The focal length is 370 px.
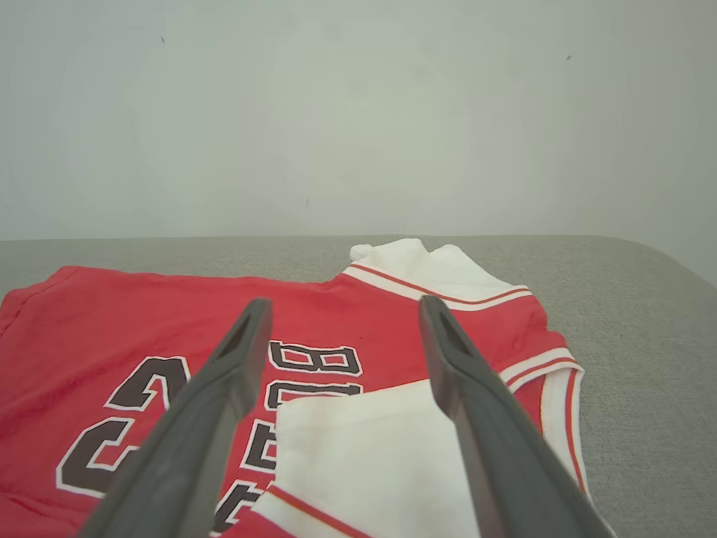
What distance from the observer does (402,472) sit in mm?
177

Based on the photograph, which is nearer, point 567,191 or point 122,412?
point 122,412

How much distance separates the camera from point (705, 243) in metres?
0.60

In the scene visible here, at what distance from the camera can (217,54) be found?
0.54m

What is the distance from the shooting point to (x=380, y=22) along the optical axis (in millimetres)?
514

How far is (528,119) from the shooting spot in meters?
0.55

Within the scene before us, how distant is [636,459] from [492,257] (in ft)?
0.80

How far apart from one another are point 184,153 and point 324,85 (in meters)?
0.25

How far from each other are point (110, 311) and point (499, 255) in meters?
0.38

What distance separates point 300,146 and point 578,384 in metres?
0.50

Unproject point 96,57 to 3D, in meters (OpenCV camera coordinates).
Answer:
(-0.390, -0.314, 0.554)

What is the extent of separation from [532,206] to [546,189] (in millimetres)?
32

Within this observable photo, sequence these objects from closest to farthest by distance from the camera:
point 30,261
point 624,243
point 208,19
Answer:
point 30,261 → point 624,243 → point 208,19

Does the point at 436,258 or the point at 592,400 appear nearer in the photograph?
the point at 592,400

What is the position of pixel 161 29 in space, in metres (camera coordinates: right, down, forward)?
(-0.279, -0.339, 0.534)

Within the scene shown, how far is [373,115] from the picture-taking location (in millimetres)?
563

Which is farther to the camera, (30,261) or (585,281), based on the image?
(30,261)

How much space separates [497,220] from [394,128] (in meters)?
0.22

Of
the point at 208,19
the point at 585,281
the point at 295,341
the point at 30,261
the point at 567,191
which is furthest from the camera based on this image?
the point at 567,191

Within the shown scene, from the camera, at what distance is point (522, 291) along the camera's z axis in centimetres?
29.0

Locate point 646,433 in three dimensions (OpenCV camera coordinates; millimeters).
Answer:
(164, 94, 198)

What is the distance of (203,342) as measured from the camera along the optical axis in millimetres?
263

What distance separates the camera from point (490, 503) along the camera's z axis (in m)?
0.06
